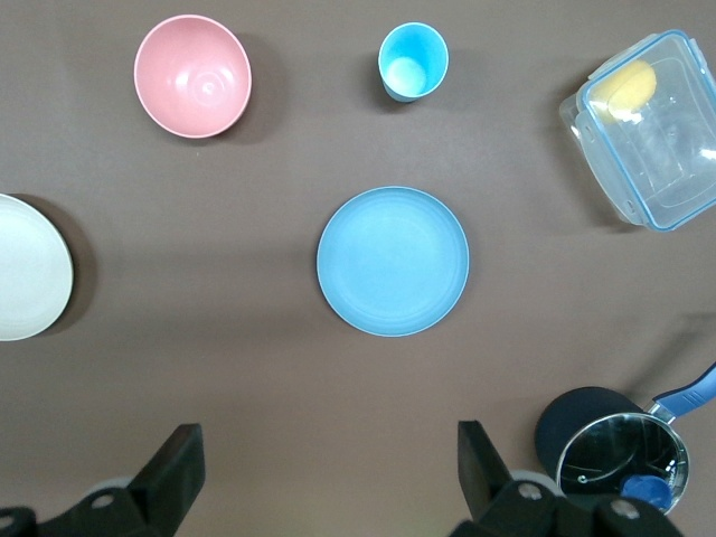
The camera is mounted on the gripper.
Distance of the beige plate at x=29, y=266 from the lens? about 0.56 meters
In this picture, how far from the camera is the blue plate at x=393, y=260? about 0.59 meters
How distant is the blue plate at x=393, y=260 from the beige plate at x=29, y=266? about 0.48 meters
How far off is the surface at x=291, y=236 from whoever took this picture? about 0.59 meters
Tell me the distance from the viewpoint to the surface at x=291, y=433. about 0.63 meters
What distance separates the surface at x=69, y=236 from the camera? about 0.58 meters
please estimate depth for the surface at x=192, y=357 about 0.61 meters
